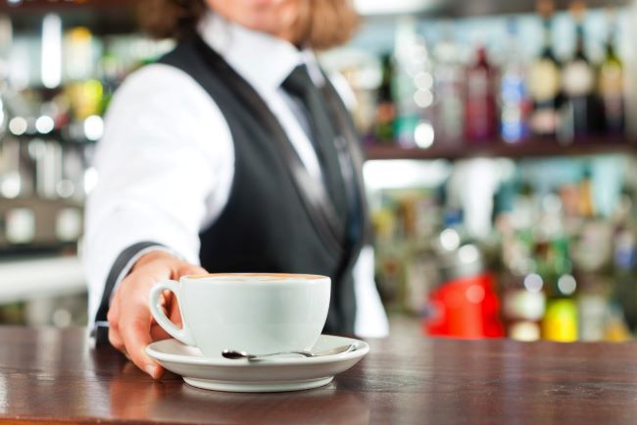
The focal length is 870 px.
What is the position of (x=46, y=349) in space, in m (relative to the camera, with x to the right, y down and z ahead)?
(-0.25, 0.13, 0.80)

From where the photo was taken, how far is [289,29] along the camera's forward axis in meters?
1.45

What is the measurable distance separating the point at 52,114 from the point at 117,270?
2417 millimetres

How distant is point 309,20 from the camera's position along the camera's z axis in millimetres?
1484

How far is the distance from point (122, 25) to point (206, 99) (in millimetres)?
2010

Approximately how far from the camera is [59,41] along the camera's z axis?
3.13 metres

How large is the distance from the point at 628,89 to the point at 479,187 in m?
0.50

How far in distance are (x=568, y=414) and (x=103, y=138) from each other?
0.78 m

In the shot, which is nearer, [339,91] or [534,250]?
[339,91]

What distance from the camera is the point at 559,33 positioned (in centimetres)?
254

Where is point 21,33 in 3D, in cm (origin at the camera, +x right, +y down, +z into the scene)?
(-110, -66, 322)

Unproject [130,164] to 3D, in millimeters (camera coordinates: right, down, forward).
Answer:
(-212, -54, 984)

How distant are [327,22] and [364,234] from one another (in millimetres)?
443

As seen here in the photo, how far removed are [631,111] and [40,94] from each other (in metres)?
1.95

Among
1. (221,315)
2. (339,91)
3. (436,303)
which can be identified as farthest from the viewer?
(436,303)

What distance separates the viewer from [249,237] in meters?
1.16

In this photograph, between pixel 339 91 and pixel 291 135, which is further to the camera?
pixel 339 91

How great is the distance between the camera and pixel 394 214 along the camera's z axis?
2.65m

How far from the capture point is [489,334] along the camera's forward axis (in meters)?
2.31

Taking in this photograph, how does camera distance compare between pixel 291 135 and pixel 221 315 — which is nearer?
pixel 221 315

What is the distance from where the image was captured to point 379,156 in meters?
2.44

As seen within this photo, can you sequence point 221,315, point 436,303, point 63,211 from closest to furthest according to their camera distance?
1. point 221,315
2. point 436,303
3. point 63,211

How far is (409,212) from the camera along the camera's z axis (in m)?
2.64
